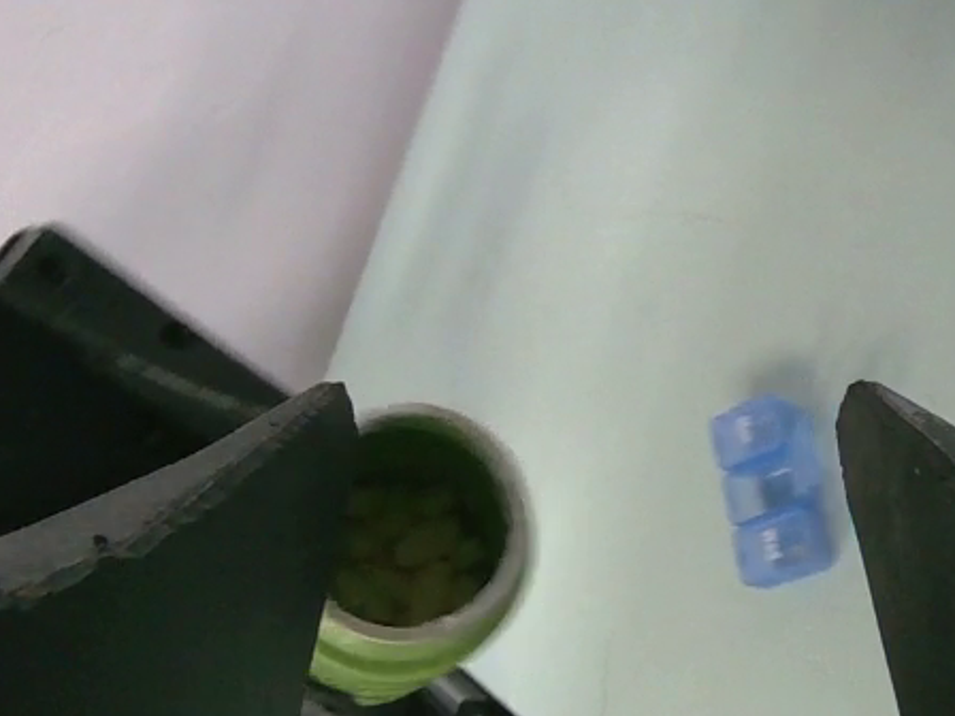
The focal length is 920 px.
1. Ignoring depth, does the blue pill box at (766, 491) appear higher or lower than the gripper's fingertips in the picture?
lower
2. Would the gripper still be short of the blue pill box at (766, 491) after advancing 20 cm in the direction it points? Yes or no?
no
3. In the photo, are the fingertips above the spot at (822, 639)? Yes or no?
yes
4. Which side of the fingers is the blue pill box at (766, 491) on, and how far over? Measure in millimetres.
right by 79
